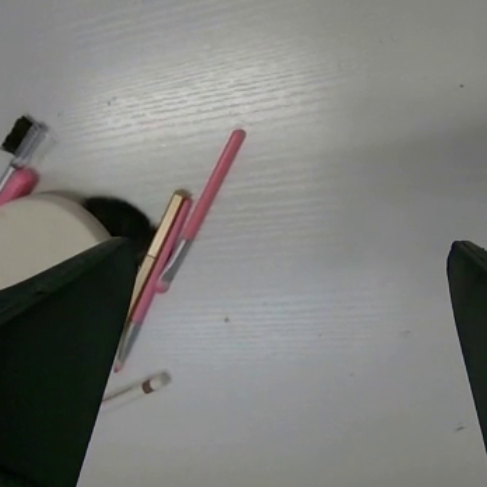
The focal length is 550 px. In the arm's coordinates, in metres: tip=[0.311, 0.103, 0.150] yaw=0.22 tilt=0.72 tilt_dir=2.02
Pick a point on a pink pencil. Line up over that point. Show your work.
Pink pencil: at (237, 137)
Spot straight below the gripper: (353, 174)
Offset right in the picture ~ -0.061 m
Offset up in the picture ~ 0.018 m
Picture right, in the arm's axes = (cos(yaw), sin(yaw)) = (cos(0.22), sin(0.22)) = (0.976, 0.218)
Picture up, in the arm's axes = (-sin(yaw), cos(yaw)) = (-0.218, 0.976)
Move = offset right * picture right + offset up * picture up = -0.061 * (0.976, 0.218) + 0.018 * (-0.218, 0.976) = (-0.063, 0.004) m
Target = tip + move = (0.311, 0.103) + (-0.063, 0.004) = (0.248, 0.107) m
Distance to move = sqrt((-0.063)**2 + 0.004**2) = 0.063 m
Lined up already (within 0.02 m)? 0.063 >= 0.02, so no
